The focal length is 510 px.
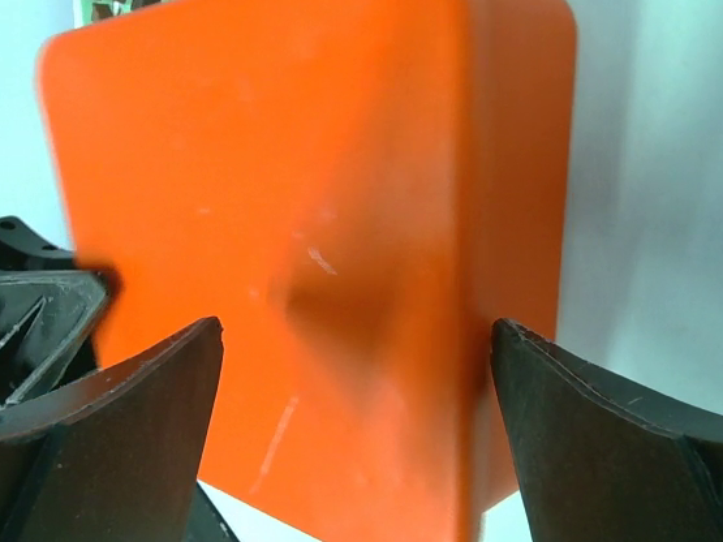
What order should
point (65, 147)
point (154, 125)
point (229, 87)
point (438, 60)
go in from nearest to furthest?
point (438, 60) → point (229, 87) → point (154, 125) → point (65, 147)

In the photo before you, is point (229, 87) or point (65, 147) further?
point (65, 147)

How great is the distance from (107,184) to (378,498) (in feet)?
0.49

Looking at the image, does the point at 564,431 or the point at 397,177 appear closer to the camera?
the point at 564,431

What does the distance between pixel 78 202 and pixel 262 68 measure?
0.376 feet

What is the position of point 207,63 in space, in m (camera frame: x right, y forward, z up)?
(-0.047, 0.154, 0.063)

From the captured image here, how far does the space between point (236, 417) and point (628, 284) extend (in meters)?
0.14

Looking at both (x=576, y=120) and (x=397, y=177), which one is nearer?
(x=397, y=177)

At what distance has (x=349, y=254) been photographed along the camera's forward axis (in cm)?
13.8

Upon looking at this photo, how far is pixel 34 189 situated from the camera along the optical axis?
27.55 inches

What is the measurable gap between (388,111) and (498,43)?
3.1 cm

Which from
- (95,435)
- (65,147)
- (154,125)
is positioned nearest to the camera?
(95,435)

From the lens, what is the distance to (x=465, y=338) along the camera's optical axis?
0.13 metres

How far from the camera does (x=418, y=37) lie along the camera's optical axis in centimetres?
11.7

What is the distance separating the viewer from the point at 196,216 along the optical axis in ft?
0.56

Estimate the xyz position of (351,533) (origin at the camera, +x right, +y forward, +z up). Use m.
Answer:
(-0.003, 0.166, -0.086)

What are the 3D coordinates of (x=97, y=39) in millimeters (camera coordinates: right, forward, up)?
(-95, 180, 83)

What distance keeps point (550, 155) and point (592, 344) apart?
63mm

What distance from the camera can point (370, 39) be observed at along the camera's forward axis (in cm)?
12.3

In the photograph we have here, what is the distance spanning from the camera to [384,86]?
0.404 ft

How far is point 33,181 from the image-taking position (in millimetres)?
696

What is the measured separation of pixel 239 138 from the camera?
0.15 meters
